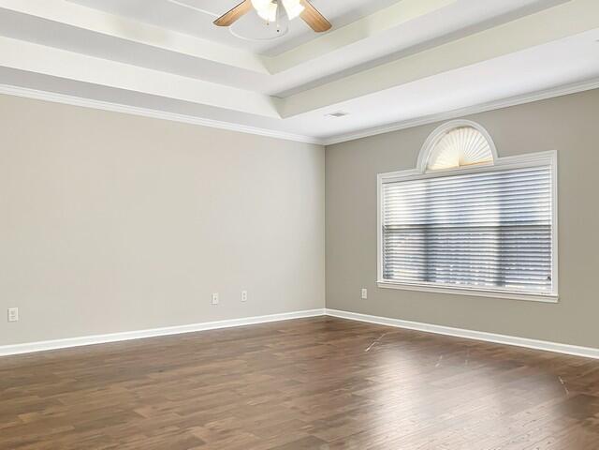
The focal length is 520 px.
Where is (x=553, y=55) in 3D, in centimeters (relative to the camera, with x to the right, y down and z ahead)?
(199, -132, 409)

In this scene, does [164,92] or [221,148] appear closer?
[164,92]

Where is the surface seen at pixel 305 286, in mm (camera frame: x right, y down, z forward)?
(85, 857, 7301)

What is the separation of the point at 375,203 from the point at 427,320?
1642mm

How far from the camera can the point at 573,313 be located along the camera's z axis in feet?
16.1

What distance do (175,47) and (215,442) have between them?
3.31 metres

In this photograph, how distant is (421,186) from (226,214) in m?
2.43

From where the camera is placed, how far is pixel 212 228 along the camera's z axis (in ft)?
20.9

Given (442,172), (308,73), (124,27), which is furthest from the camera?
(442,172)

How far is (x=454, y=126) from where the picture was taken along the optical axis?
19.5 ft

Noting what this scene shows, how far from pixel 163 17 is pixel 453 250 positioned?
392 cm

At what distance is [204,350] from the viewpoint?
5.09 meters

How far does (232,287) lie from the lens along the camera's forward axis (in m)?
6.52

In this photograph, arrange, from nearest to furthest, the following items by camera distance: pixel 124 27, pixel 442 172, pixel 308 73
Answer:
pixel 124 27
pixel 308 73
pixel 442 172

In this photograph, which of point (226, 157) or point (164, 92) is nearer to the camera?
point (164, 92)

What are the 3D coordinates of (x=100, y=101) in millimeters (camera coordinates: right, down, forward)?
(-2072, -1282, 5441)

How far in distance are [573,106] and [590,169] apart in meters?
0.62

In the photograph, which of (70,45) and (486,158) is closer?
(70,45)

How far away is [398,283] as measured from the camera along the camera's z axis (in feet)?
21.5

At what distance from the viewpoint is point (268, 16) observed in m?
3.56

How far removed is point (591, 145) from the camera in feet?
15.8

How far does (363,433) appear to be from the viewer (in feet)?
9.38

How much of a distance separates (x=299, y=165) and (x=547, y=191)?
10.8ft
